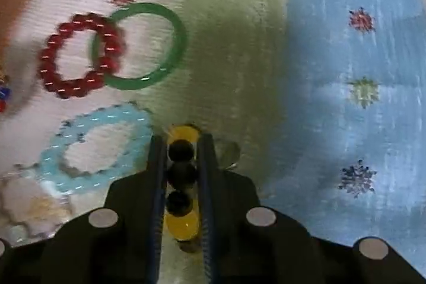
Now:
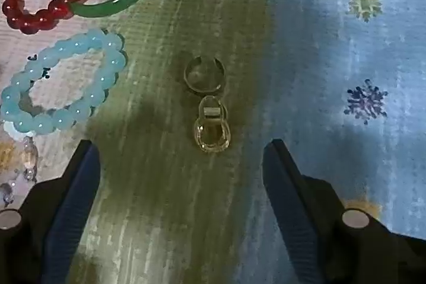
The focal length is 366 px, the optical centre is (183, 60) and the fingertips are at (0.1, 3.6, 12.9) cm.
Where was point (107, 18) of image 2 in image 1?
[137, 92]
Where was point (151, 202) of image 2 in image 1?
[173, 256]
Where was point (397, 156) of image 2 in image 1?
[379, 226]
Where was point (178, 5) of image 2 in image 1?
[201, 86]
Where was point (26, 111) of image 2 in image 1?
[64, 172]
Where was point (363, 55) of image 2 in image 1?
[358, 139]
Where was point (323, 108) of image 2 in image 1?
[321, 184]
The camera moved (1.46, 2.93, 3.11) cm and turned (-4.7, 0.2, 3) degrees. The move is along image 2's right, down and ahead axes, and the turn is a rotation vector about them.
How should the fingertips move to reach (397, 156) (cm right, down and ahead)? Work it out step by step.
Same point in image 1: (379, 226)
Lens distortion: too large to triangulate
Depth by eye: about 15.1 cm
Right of the camera: about 10.4 cm
Down from the camera: about 4.7 cm
Offset = (right, down, depth) - fingertips = (10.4, 4.7, 15.1) - (0.1, 3.6, 12.9) = (10.3, 1.1, 2.2) cm
If I closed now, would that point be between the fingertips? no
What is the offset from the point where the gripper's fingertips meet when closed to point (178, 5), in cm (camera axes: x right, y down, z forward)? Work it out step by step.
Same point in image 1: (201, 86)
Lens distortion: small
With the camera's turn undone = (201, 86) rotated by (4.7, -0.2, -3) degrees = (200, 55)
Shift in y = 55 - 5 = 50 px
Pixels from centre = 55 - 60 = -5 px
Depth = (focal length * move down - pixels from centre * move ahead) / shift = (366 * 2.93 - (-5) * 3.11) / 50 = (1072.38 - (-15.55)) / 50 = 1087.93 / 50 = 21.8 cm
Right of the camera = (x - centre x) * depth / focal length = (178 - 183) * 21.8 / 366 = -0.3 cm
Down from the camera = (y - centre y) * depth / focal length = (5 - 60) * 21.8 / 366 = -3.3 cm
Offset = (right, down, depth) - fingertips = (-0.3, -3.3, 21.8) - (0.1, 3.6, 12.9) = (-0.4, -6.9, 8.9) cm
If I closed now, would that point be between the fingertips? no
